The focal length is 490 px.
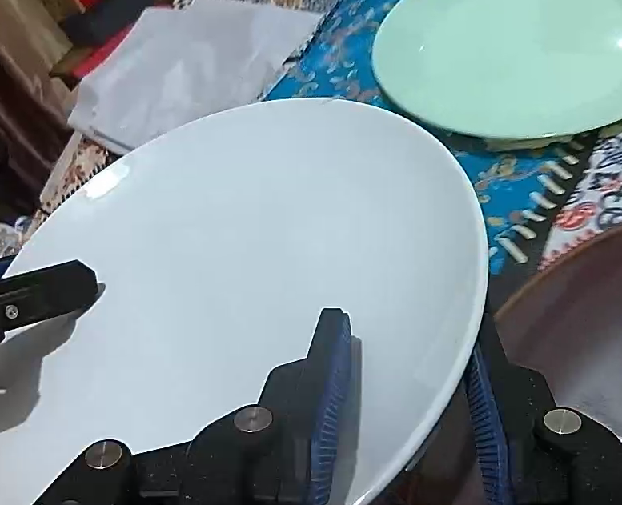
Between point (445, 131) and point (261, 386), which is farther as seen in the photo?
point (445, 131)

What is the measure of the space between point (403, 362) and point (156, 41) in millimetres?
738

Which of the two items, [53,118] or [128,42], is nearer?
[128,42]

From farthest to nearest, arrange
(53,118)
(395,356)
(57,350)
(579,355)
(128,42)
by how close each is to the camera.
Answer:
1. (53,118)
2. (128,42)
3. (57,350)
4. (579,355)
5. (395,356)

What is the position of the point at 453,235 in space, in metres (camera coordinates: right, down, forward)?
(0.036, -0.004, 0.124)

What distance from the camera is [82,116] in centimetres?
70.4

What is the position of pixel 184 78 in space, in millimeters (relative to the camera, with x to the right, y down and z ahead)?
(-187, -240, 660)

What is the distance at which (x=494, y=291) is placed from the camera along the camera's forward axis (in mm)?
177

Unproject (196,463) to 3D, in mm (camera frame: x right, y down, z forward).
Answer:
(-19, 33, 71)

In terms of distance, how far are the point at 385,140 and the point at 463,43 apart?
15.3 cm

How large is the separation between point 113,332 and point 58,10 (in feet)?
3.22

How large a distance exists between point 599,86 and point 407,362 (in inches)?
7.37

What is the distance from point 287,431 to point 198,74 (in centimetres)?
65.5

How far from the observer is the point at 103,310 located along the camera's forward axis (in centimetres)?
17.6

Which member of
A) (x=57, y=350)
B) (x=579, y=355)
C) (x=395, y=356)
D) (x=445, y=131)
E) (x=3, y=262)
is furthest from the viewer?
(x=445, y=131)

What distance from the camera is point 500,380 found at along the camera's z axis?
0.09 meters

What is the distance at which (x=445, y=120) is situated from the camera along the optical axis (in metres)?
0.23

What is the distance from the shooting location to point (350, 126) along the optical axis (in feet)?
0.56

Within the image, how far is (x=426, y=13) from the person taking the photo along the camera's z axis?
0.937 feet

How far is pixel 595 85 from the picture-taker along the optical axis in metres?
0.21

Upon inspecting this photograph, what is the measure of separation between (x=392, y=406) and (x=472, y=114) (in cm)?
16.7

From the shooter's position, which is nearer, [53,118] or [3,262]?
[3,262]

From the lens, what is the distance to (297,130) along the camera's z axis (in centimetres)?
18.3
